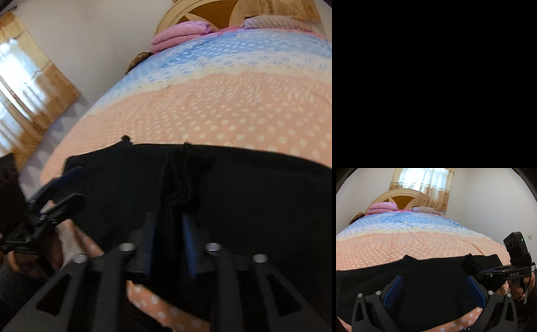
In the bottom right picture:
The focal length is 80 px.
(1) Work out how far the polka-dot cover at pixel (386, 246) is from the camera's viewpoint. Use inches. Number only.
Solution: 9.9
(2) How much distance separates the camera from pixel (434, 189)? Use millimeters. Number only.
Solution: 1313
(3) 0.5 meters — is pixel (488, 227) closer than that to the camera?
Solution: nope
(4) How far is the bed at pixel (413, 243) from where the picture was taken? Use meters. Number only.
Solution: 0.292
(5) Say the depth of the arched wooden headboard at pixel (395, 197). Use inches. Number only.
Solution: 46.5
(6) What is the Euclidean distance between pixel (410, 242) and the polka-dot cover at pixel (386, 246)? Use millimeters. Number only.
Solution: 98
